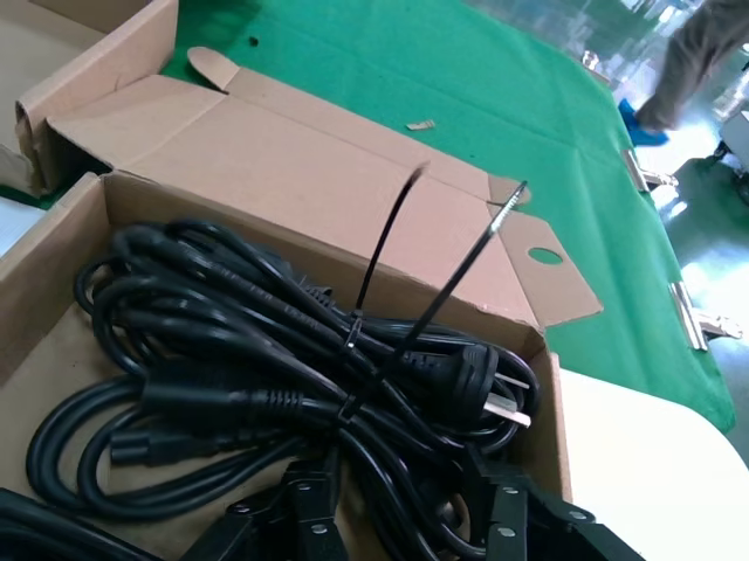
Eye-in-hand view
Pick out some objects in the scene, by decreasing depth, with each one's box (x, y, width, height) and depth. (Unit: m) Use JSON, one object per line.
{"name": "metal clamp", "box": [580, 50, 31, 38], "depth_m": 0.732}
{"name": "metal clamp", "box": [623, 150, 56, 43], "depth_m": 0.554}
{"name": "metal clamp", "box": [669, 282, 75, 70], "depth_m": 0.425}
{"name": "black cable tie", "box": [355, 164, 72, 146], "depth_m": 0.390}
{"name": "open cardboard box", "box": [0, 0, 102, 188], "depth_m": 0.314}
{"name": "open cardboard box", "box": [0, 172, 570, 387], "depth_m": 0.201}
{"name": "black cable tie", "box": [338, 309, 25, 115], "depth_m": 0.187}
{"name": "black power cable", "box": [27, 221, 511, 339], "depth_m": 0.147}

